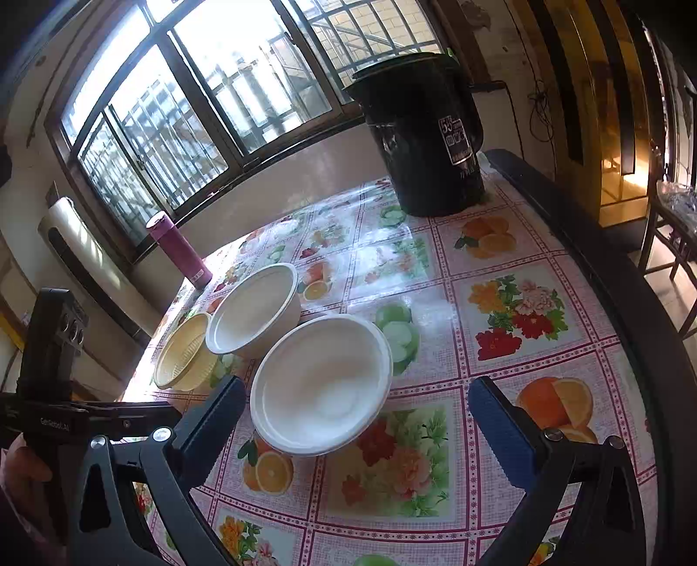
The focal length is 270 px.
<question>Find the distance between the ribbed pale-yellow plastic bowl at (185,352) and the camera. Use centimetres.</question>
<answer>Approx. 40.1 centimetres.</answer>
<question>How far is it from the spot at pixel (184,128) over to the larger round white bowl at (252,311)? Use centimetres.</question>
<answer>Approx. 149.1 centimetres.</answer>
<question>Find the distance between the smaller round white bowl at (320,385) and the maroon cylindrical flask at (178,250). Use centimetres.</question>
<answer>Approx. 53.5 centimetres.</answer>
<question>I want to know how far the black plastic kettle at (420,135) is from the ribbed pale-yellow plastic bowl at (185,352). Use centimetres.</question>
<answer>Approx. 51.1 centimetres.</answer>
<question>How much is the distance from the spot at pixel (252,405) to the spot at pixel (360,510)? Use centimetres.</question>
<answer>Approx. 12.8 centimetres.</answer>
<question>Is the distance from the camera to the larger round white bowl at (252,311) smaller than the distance from the camera to the spot at pixel (184,128)? (yes/no)</question>
<answer>Yes.</answer>
